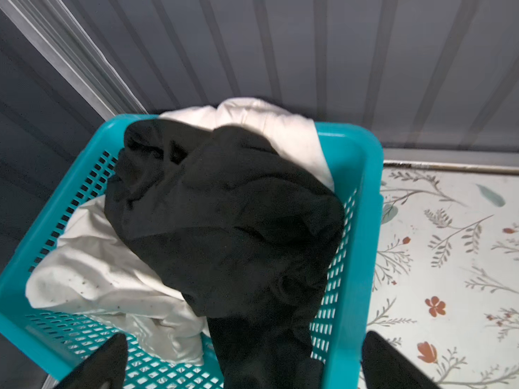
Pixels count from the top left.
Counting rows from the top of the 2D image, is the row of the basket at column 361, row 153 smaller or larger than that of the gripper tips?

smaller

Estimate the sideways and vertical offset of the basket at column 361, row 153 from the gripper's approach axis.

10.3 centimetres to the right; 3.9 centimetres up

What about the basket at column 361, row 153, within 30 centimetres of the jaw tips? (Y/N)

Y

